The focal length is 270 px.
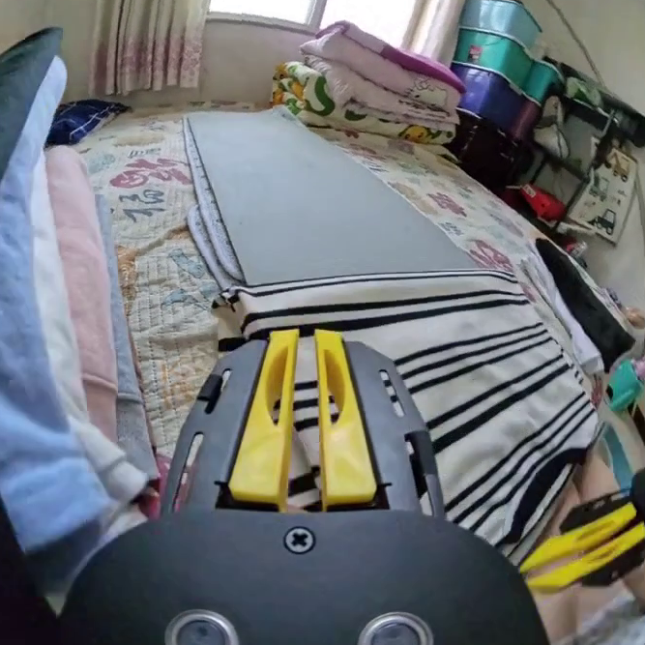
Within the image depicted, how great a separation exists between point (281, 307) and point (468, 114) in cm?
197.5

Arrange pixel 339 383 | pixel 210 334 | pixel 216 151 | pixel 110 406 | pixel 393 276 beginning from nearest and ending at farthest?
1. pixel 339 383
2. pixel 110 406
3. pixel 210 334
4. pixel 393 276
5. pixel 216 151

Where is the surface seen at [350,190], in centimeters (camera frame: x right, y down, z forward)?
(6.8, -30.7, 59.2)

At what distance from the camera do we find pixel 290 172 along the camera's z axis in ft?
1.919

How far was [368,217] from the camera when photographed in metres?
0.519

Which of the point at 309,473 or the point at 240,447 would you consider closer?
the point at 240,447

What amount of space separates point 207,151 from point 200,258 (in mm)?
449

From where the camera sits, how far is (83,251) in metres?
0.154

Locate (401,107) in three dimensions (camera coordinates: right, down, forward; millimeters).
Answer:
(404, -1048, 1059)

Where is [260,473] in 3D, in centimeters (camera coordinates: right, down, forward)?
(-1.6, 3.9, 6.3)

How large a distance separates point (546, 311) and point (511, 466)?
487mm

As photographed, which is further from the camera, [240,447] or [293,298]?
[293,298]

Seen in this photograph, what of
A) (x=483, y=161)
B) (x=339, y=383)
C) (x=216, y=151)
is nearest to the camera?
(x=339, y=383)

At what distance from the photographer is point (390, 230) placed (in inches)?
19.89

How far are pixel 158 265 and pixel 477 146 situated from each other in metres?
2.037

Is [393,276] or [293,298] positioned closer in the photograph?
[293,298]

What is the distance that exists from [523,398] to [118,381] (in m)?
0.460

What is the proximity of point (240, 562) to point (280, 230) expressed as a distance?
0.423 m

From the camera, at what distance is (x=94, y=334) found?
14.1 cm

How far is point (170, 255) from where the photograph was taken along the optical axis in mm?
353

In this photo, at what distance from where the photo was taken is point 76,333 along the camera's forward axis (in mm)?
126

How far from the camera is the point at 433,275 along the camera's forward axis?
0.411m

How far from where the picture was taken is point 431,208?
2.324 ft
